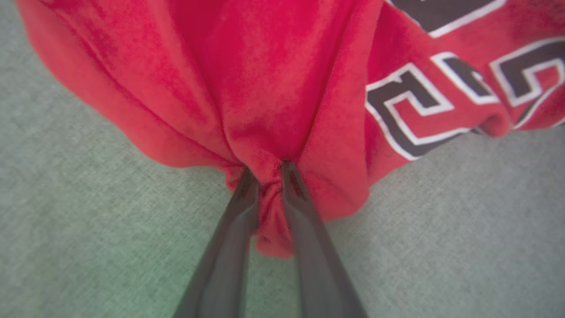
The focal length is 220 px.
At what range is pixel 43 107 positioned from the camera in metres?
0.091
